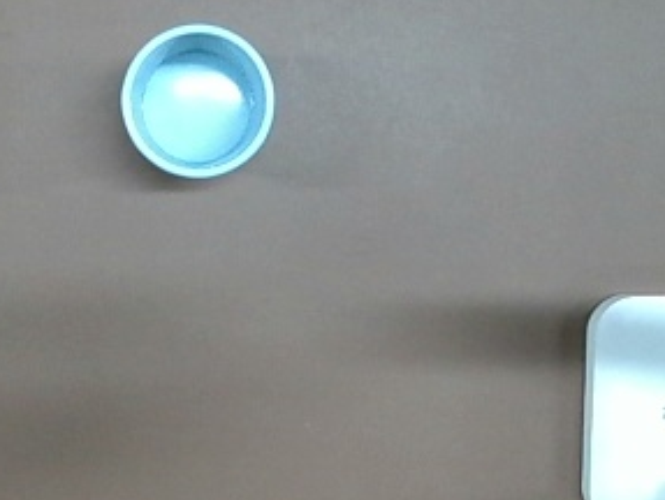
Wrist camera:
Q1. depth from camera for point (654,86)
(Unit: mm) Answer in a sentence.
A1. The distance between the lens and point (654,86) is 666 mm.

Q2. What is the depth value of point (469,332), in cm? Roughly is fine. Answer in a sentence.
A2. Along the camera's viewing axis, point (469,332) is 66 cm out.

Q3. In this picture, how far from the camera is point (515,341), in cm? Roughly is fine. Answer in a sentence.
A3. The distance between the lens and point (515,341) is 67 cm.

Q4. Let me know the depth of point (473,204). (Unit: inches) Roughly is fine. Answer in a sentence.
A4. In camera coordinates, point (473,204) has a depth of 26 in.

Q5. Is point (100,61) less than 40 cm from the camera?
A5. nope

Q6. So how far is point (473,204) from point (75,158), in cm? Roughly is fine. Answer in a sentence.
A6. The Euclidean distance from point (473,204) to point (75,158) measures 28 cm.

